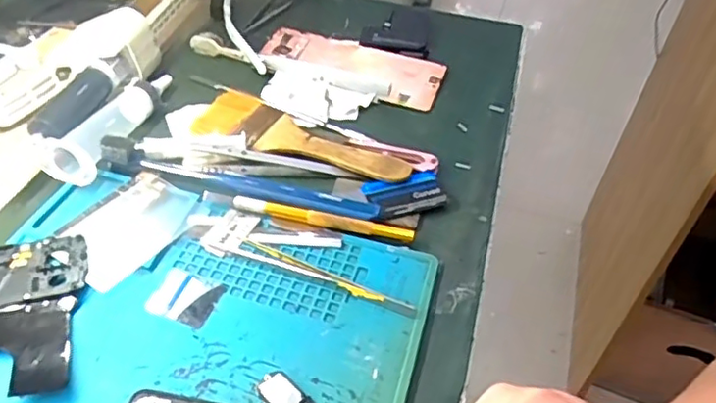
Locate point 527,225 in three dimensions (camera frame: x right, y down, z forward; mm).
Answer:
(422, 60, 1583)

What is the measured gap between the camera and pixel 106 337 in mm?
315

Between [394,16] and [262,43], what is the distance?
0.131 metres

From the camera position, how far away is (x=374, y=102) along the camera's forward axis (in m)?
0.511

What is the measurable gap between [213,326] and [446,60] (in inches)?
13.76

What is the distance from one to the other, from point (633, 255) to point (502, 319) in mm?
381

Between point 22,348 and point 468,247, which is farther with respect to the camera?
point 468,247

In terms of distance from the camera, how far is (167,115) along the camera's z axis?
18.72 inches

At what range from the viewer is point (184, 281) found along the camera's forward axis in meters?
0.353

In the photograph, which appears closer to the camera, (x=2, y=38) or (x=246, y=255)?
(x=246, y=255)

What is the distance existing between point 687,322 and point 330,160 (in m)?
0.854

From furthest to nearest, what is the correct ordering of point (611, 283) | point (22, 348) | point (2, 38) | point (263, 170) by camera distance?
point (611, 283), point (2, 38), point (263, 170), point (22, 348)

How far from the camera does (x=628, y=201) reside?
1093 mm

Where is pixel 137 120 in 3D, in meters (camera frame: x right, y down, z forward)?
(-0.166, -0.061, 0.461)

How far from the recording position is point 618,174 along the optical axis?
3.739 ft

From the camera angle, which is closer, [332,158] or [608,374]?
[332,158]

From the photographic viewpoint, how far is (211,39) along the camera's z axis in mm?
546

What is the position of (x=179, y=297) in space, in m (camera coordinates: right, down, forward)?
(-0.101, 0.055, 0.344)

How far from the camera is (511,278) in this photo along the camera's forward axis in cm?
143.0

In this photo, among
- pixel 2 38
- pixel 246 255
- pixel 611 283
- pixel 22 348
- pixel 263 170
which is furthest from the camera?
pixel 611 283

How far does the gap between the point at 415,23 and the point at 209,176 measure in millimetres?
298

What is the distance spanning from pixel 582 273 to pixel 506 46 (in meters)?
0.770

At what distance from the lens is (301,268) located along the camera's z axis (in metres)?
0.360
